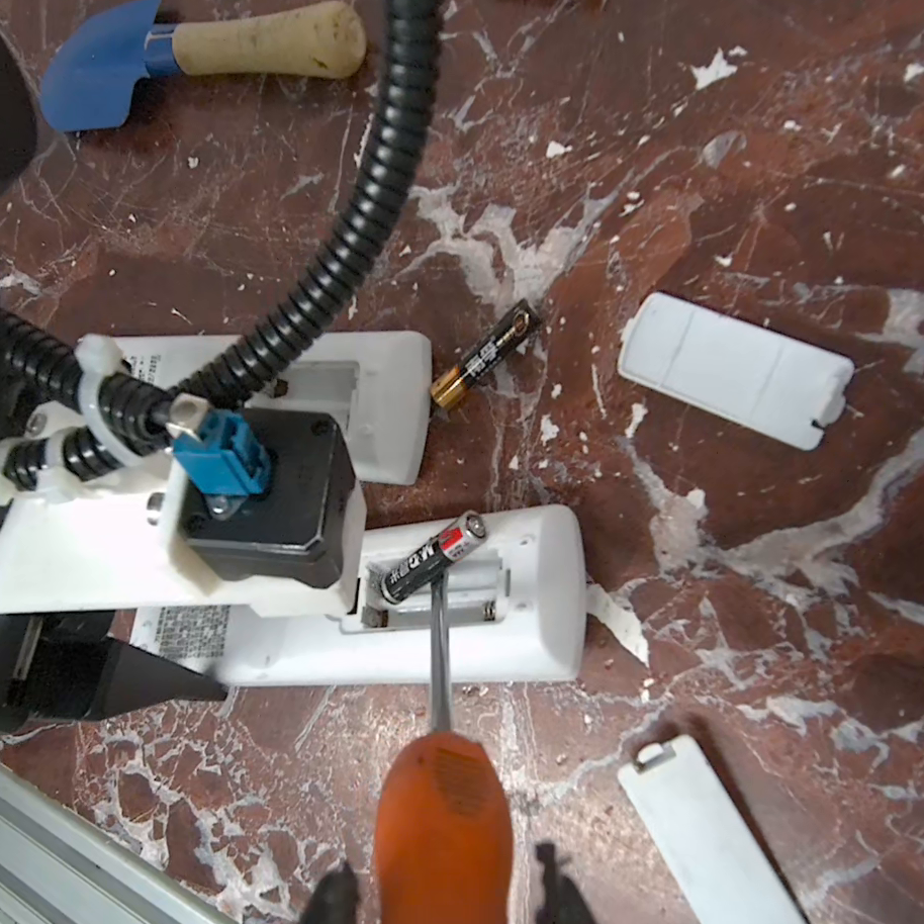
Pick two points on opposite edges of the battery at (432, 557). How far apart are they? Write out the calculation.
Physical size ≈ 3.9 cm
Edges: (382, 594), (483, 521)
Size in pixels = √((483 − 382)² + (594 − 521)²) = 125 px
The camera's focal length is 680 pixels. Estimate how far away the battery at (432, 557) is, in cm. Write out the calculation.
Distance = focal length × physical size ÷ size in pixels = 680 × 3.9 ÷ 125 = 21.2 cm
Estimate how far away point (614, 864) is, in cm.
21.0
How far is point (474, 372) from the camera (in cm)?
23.0
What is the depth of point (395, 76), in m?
0.114
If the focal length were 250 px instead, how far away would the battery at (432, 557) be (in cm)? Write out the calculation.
Distance = focal length × physical size ÷ size in pixels = 250 × 3.9 ÷ 125 = 7.8 cm
